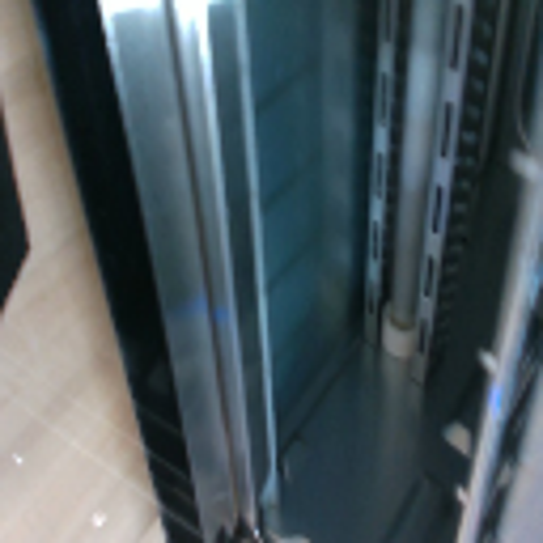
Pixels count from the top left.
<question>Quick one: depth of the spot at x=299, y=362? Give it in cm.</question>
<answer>approximately 21 centimeters</answer>
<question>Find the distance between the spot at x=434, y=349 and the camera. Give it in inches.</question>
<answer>approximately 9 inches</answer>
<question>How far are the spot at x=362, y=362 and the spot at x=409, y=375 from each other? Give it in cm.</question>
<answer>approximately 2 centimeters</answer>
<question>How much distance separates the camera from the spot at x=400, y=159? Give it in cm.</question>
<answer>approximately 19 centimeters</answer>
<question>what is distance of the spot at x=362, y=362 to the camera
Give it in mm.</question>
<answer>approximately 229 millimeters</answer>
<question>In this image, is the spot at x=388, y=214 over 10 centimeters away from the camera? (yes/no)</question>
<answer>yes</answer>
